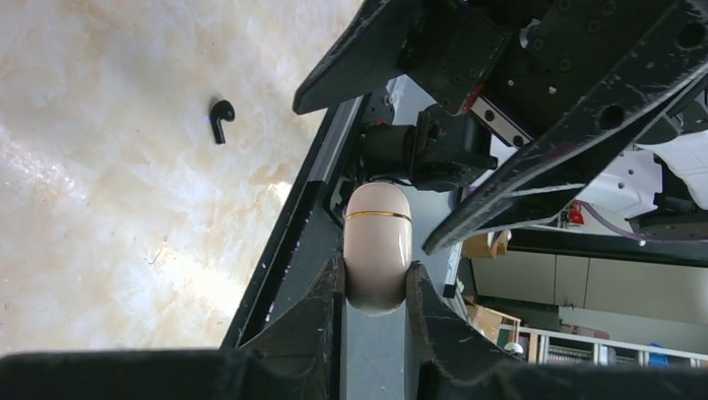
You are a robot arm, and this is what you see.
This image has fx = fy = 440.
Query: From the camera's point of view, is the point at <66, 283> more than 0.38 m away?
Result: No
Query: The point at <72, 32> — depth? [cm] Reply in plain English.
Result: The estimated depth of the point at <72, 32> from the camera is 23.4 cm.
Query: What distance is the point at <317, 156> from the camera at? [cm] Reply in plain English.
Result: Seen from the camera, the point at <317, 156> lies at a depth of 45.7 cm.
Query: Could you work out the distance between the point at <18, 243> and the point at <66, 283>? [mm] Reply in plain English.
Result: The 3D distance between the point at <18, 243> and the point at <66, 283> comes to 32 mm.
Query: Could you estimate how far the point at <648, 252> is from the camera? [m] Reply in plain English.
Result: The point at <648, 252> has a depth from the camera of 3.979 m.
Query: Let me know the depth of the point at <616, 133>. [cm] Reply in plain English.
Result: The point at <616, 133> is at a depth of 16.7 cm.
